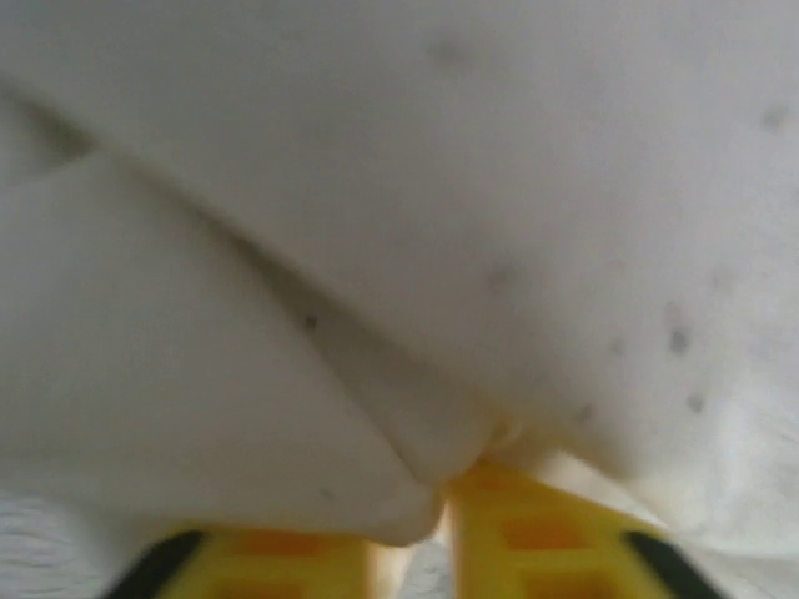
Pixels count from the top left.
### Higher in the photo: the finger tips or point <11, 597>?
the finger tips

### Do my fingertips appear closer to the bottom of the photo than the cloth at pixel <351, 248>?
yes

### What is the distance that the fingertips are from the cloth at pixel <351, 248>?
51 mm

